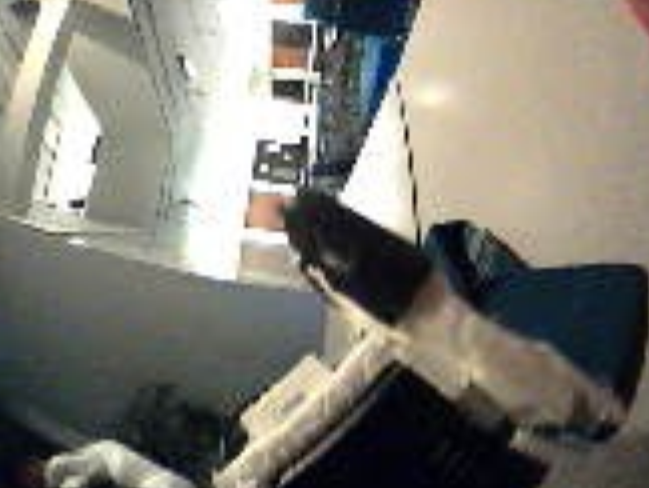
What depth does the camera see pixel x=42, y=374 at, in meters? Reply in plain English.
Pixel x=42, y=374 appears at a camera distance of 1.908m.
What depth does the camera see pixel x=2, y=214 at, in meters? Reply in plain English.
Pixel x=2, y=214 appears at a camera distance of 1.835m.
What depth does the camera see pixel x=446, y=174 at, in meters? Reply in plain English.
Pixel x=446, y=174 appears at a camera distance of 0.465m.
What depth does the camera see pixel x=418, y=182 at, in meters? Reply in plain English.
Pixel x=418, y=182 appears at a camera distance of 0.572m.
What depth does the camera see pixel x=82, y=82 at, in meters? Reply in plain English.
Pixel x=82, y=82 appears at a camera distance of 2.740m.
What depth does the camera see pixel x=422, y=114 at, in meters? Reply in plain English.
Pixel x=422, y=114 appears at a camera distance of 0.551m.
